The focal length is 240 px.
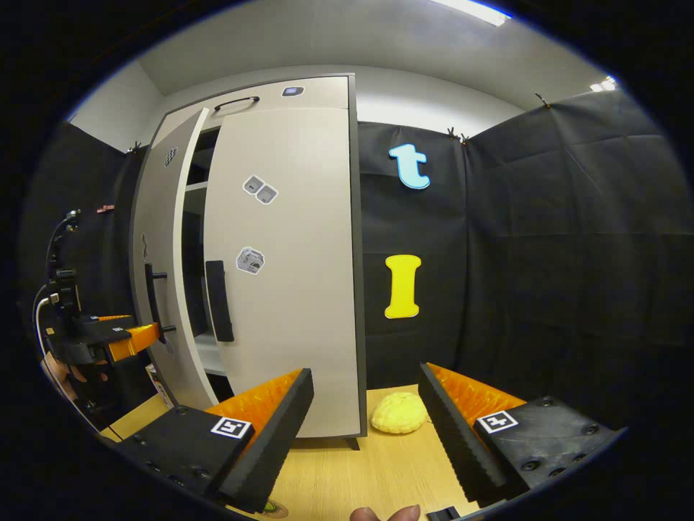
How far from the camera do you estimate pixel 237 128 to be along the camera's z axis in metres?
0.336

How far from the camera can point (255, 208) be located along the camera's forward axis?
13.60 inches

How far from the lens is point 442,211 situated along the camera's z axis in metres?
1.009

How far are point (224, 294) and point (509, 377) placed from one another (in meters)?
1.067

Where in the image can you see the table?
(342,470)

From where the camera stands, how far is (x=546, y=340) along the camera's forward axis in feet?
1.816

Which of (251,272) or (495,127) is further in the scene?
(495,127)

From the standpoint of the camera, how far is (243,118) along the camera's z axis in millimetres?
338

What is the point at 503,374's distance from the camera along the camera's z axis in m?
0.713

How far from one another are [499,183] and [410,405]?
103.6 cm

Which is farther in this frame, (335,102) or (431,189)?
(431,189)

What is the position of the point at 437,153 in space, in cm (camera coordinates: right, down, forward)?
(46.2, -63.9, 102.7)

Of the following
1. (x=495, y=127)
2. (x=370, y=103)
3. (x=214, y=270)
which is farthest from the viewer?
(x=370, y=103)

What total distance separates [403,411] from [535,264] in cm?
73.1

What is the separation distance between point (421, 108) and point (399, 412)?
1684 mm

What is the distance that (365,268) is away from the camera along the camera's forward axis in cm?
94.8

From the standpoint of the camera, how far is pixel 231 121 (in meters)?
0.334

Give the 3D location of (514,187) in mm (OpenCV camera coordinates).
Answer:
(686, -349, 730)
